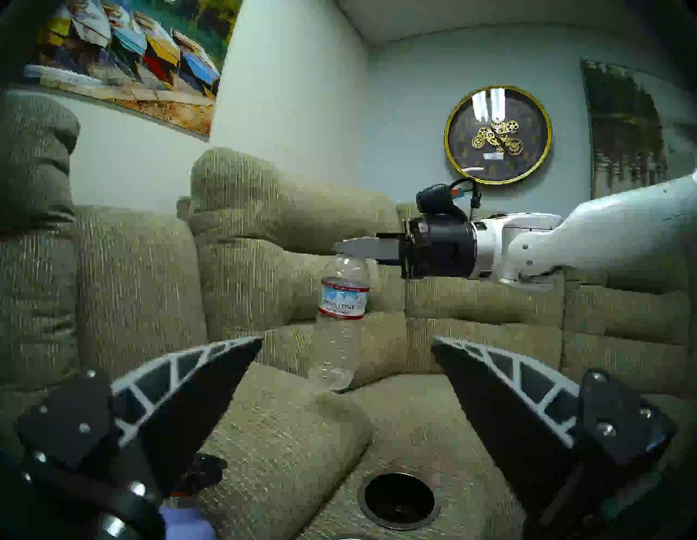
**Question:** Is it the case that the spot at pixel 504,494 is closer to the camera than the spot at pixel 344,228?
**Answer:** Yes

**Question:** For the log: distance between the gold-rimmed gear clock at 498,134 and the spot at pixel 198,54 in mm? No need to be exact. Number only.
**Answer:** 1479

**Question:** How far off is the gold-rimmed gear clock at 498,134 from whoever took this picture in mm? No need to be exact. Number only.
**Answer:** 1347

